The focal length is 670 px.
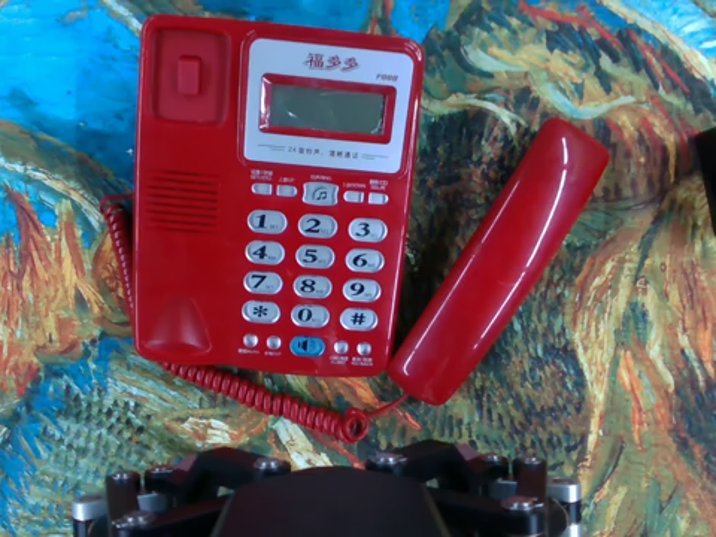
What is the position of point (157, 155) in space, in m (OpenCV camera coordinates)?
(-0.116, -0.065, 0.387)

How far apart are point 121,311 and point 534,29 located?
1.068 ft

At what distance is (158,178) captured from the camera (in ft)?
1.275

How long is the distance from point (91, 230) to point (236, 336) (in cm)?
12.3

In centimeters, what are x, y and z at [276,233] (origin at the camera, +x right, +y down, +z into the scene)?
(-4.8, -2.1, 39.7)

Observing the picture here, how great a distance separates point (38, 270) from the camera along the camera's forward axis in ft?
1.421

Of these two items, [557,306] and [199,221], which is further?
[557,306]

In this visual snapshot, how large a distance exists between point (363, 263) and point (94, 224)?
0.179 metres

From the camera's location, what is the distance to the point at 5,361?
43.2 centimetres

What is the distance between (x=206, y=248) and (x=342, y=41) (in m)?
0.142

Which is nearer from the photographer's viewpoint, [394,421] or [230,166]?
[230,166]

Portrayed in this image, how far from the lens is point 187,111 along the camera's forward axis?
38.6 cm

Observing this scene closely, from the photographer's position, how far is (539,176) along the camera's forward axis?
1.359 feet

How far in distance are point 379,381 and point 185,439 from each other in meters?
0.134

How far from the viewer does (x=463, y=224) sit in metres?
0.441

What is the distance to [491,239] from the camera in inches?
16.31

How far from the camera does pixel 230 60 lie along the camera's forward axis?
0.382 m

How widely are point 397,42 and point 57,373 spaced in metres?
0.298

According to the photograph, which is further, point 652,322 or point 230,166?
point 652,322

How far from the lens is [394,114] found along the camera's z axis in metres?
0.388

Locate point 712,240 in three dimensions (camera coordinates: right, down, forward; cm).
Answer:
(23.3, -1.8, 45.4)
